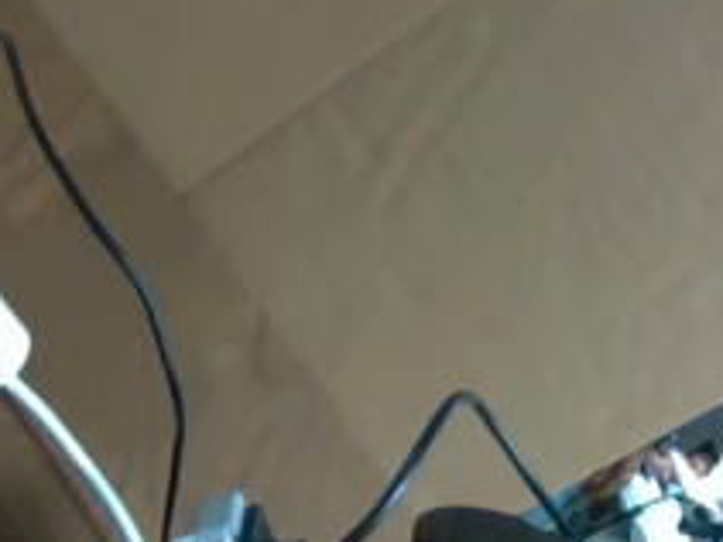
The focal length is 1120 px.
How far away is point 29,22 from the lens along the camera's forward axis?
2.982 feet

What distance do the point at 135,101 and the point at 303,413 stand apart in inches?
11.97

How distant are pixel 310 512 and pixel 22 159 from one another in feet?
1.097

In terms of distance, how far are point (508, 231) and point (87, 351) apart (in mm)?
400

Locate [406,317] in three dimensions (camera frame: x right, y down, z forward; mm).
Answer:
(37, 41, 982)

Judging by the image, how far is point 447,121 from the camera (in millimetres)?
925

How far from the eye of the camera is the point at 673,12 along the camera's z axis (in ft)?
2.877

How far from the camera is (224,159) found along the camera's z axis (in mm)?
960

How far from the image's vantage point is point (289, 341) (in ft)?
3.297

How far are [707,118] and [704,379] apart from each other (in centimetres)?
22.3

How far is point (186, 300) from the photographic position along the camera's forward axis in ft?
2.824

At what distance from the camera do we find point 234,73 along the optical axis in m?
0.936

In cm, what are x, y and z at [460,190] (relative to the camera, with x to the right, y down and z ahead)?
(8.1, -6.7, 94.1)

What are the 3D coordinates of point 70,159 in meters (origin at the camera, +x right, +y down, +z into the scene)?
(-0.219, -0.083, 0.826)

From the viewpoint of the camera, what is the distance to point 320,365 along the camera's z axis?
1007 millimetres

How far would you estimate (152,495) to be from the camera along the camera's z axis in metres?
0.661

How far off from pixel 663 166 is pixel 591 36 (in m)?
0.120

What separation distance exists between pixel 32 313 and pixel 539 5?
468 millimetres
